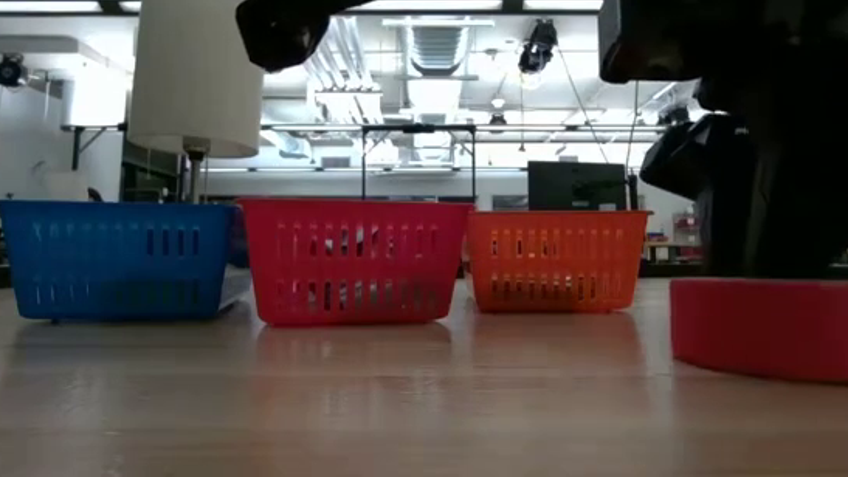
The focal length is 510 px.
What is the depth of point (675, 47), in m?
0.207
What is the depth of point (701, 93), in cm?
23.0
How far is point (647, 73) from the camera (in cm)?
22.8
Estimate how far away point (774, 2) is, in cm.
18.2
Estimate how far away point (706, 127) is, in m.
0.233
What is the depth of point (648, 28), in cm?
19.2
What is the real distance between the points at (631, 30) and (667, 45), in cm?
2.4
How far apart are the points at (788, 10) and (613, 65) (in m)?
0.064
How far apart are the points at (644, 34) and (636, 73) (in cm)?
3.1
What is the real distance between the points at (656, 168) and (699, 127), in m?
0.035
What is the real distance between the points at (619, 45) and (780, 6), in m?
0.055
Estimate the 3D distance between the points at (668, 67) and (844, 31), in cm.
6.0
